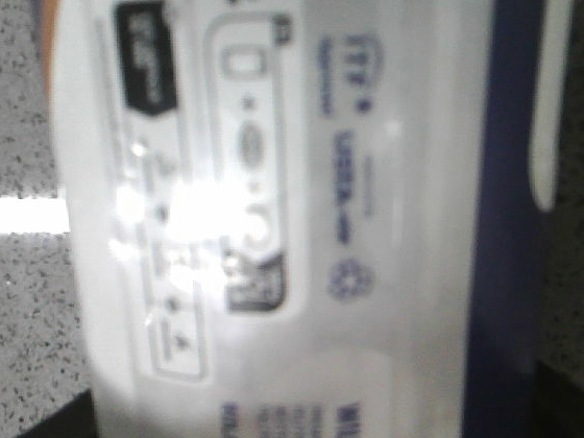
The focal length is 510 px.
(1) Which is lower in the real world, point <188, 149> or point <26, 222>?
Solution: point <26, 222>
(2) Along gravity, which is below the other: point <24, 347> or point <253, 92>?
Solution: point <24, 347>
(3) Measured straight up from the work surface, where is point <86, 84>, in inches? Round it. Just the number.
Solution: 3
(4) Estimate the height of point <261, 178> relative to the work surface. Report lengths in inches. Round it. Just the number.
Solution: 3
